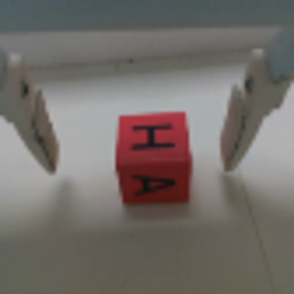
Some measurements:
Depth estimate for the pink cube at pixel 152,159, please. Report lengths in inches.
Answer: 6.3 inches
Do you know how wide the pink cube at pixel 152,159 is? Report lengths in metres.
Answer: 0.031 metres
